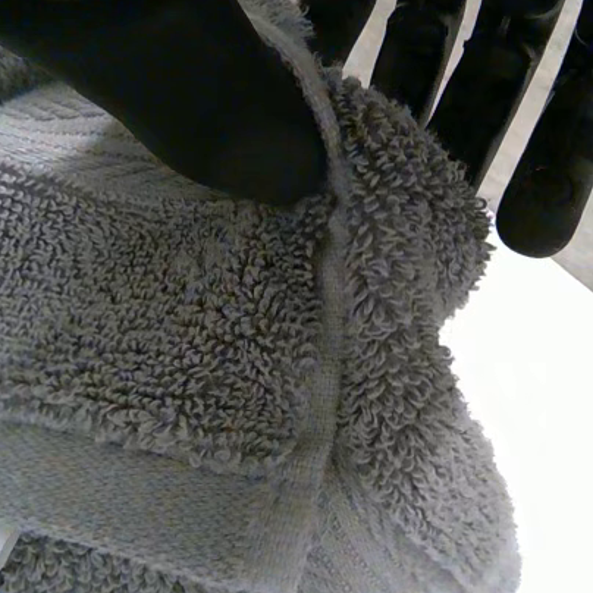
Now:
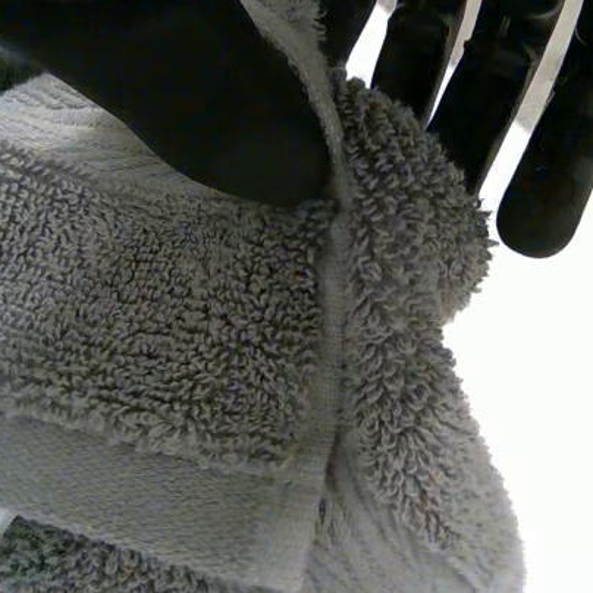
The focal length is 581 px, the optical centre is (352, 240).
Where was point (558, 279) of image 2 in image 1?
[509, 340]
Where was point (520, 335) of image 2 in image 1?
[475, 403]
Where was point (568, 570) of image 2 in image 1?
out of view
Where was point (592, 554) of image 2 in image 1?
out of view
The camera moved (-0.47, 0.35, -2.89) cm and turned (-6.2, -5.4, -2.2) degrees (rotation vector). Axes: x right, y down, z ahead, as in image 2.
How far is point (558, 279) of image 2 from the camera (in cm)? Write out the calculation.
In image 1: (509, 340)
Lens distortion: small
Without the rotation = (509, 340) rotated by (6.2, 5.4, 2.2) degrees = (564, 285)
Parallax in x = 564 - 558 = 6 px, too small to triangulate
Estimated depth ~ 53.1 cm
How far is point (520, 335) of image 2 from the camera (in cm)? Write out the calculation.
In image 1: (475, 403)
Lens distortion: small
Without the rotation = (475, 403) rotated by (6.2, 5.4, 2.2) degrees = (525, 346)
Parallax in y = 346 - 335 = 11 px
Pixels from centre = 346 - 240 = 106 px
Depth = (focal length * move down - pixels from centre * move ahead) / parallax = (581 * 0.35 - 106 * (-2.89)) / 11 = (203.35 - (-306.34)) / 11 = 509.69 / 11 = 46.3 cm
